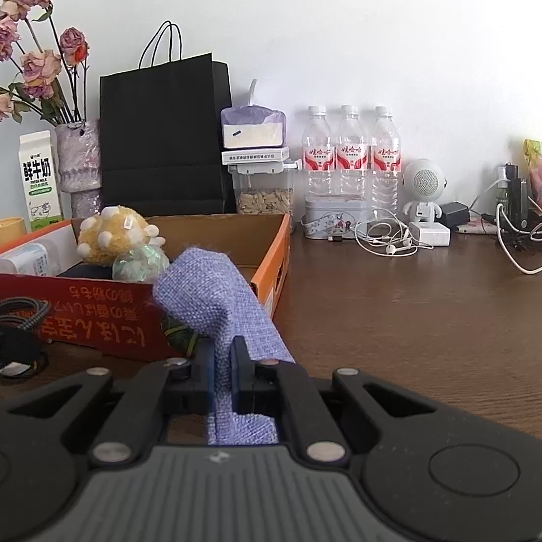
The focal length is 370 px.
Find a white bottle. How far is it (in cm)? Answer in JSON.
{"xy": [316, 139], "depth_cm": 63.2}
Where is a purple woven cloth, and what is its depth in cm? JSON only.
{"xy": [202, 289], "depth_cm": 14.9}
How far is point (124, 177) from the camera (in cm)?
68.2
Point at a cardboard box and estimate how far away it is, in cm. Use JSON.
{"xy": [115, 317], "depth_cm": 26.8}
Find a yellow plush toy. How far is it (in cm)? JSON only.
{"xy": [107, 234], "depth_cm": 37.3}
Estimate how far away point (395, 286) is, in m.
0.38
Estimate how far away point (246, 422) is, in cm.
12.3
